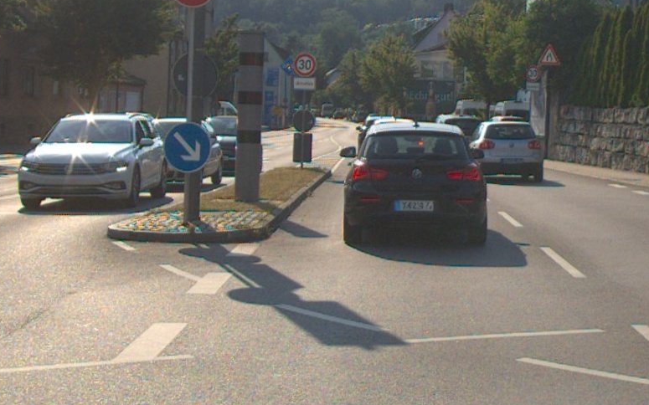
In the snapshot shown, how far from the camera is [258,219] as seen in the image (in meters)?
17.3

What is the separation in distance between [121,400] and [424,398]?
1647 millimetres

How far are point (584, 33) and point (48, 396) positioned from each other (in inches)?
1816

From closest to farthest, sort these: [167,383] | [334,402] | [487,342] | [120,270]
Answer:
[334,402], [167,383], [487,342], [120,270]

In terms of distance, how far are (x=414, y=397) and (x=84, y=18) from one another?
5308 centimetres

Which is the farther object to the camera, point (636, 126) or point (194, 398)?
point (636, 126)

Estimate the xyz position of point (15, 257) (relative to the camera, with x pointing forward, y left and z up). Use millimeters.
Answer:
(14564, 3234, -542)

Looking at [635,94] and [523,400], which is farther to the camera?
[635,94]

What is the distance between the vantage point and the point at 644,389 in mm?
7669

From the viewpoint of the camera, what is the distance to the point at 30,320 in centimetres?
1039

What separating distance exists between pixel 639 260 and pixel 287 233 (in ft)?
16.2

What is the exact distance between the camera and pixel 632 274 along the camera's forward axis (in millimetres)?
13249

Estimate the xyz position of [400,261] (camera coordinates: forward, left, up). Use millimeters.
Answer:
(14600, -827, -608)

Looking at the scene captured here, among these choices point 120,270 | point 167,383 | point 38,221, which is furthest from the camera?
point 38,221

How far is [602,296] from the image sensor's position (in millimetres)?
11599

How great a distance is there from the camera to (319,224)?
19.0 meters

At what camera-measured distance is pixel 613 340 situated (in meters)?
9.42

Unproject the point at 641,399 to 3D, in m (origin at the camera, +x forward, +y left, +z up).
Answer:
(7.42, -1.74, -1.04)

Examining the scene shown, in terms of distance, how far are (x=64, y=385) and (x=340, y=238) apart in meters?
9.54

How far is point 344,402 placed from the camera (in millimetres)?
7358

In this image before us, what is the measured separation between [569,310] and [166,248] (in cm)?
688

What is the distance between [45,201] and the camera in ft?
76.7

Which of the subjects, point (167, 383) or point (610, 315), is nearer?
point (167, 383)
